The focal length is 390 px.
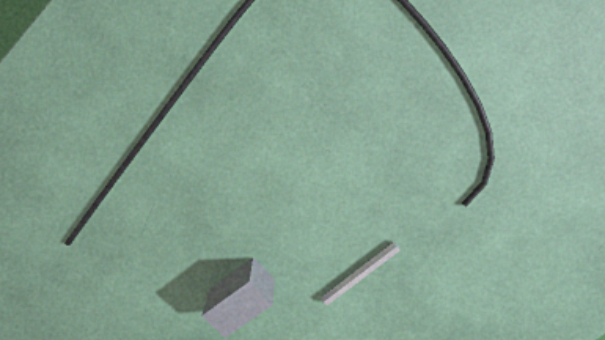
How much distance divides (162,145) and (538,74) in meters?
0.297

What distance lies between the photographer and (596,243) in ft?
1.173

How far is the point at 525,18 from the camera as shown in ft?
0.948

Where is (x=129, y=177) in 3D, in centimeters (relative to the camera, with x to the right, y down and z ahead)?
(-14.4, 0.5, 32.2)

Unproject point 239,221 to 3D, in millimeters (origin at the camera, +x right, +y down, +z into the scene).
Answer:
(-55, 43, 339)

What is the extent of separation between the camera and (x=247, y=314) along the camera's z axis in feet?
1.082

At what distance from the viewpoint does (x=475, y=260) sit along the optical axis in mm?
360

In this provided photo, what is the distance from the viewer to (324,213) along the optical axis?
339 millimetres

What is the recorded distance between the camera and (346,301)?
371mm

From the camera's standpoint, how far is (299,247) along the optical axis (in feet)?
1.149

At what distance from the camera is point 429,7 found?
28.4cm
